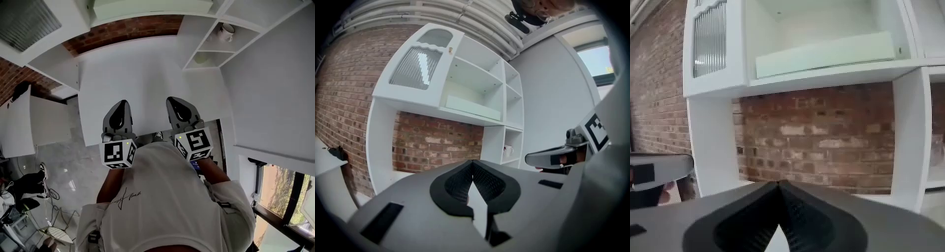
Question: i need the depth for the surface at x=733, y=49
Answer: 37.1 cm

Question: I want to know how far the flat green board near x=825, y=55 is from the camera.
Answer: 30.5 cm

Question: How far does the camera sit from the surface at x=895, y=90?
Answer: 43.2 cm

